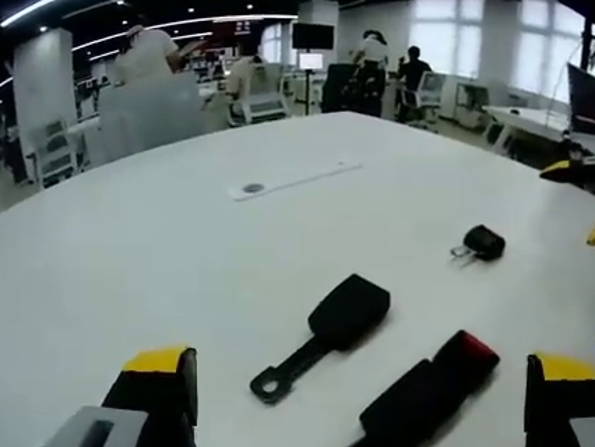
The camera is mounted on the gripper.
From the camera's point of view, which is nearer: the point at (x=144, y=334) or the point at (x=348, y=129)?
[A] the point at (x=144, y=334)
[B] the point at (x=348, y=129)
A
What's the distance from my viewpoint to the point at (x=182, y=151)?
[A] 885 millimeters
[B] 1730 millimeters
A
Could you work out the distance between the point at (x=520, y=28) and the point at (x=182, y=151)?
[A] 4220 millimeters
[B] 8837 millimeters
A
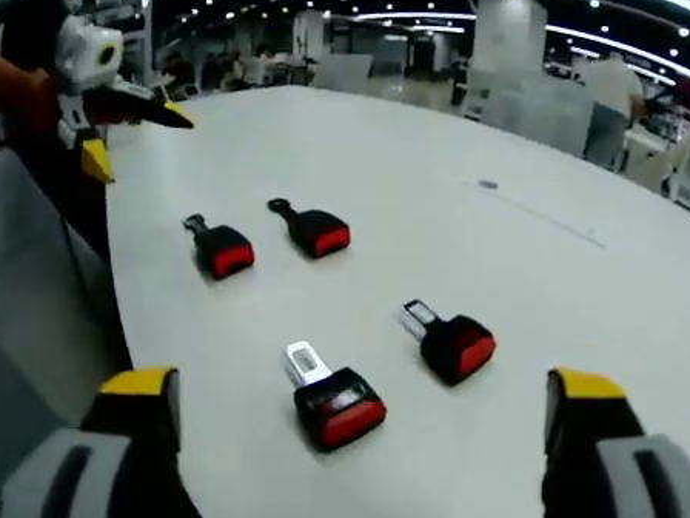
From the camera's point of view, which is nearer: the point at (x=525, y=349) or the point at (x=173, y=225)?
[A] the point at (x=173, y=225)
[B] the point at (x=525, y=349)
B
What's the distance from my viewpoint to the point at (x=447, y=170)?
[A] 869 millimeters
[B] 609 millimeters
B
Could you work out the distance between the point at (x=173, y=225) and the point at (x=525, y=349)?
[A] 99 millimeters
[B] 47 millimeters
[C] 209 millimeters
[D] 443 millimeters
D
